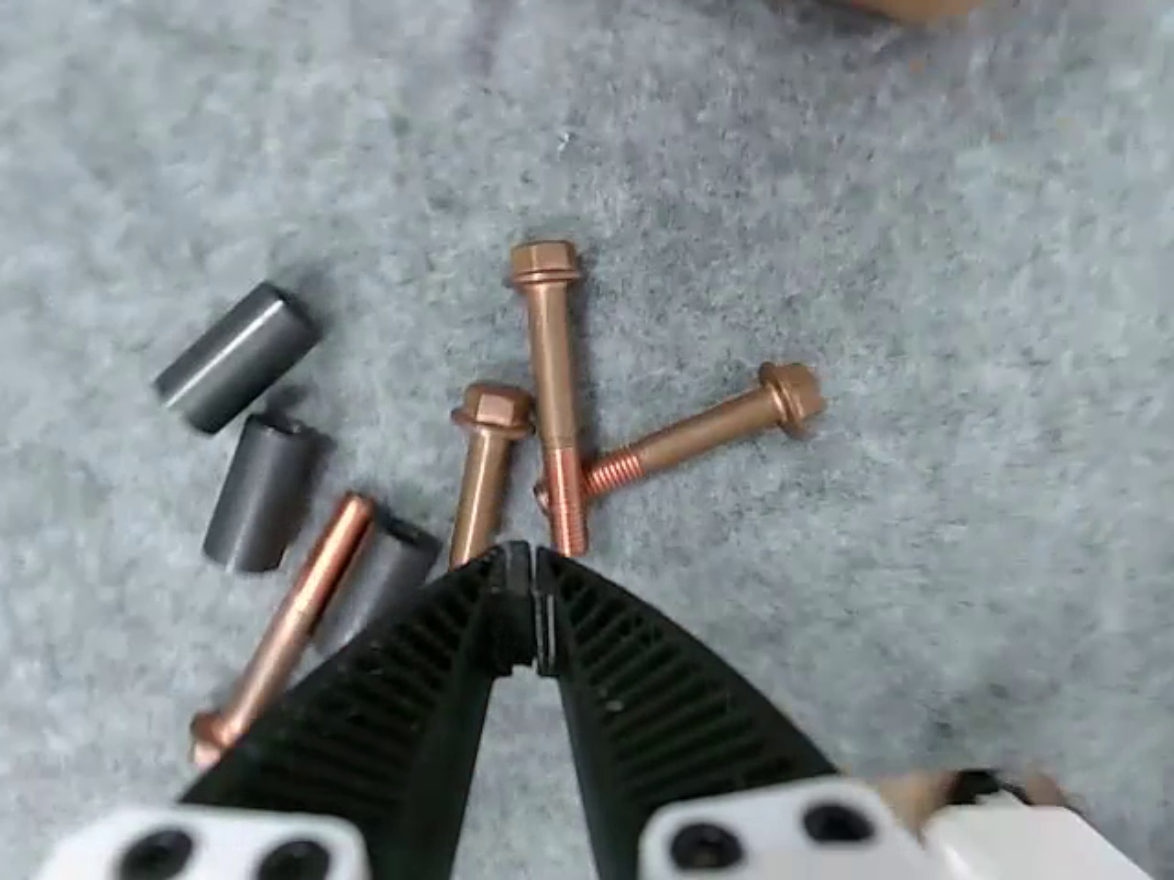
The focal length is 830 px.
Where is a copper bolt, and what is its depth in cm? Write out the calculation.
Pixel: (266, 673)
Edge pixels: (197, 764), (374, 503)
Size in the image = sqrt((374 - 197)^2 + (764 - 503)^2) = 315 px
Real size ≈ 8.0 cm
Depth = focal length * real size / size in the image = 830 * 8.0 / 315 = 21.1 cm
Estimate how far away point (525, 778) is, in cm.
22.3
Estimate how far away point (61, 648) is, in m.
0.204
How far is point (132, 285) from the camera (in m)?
0.192
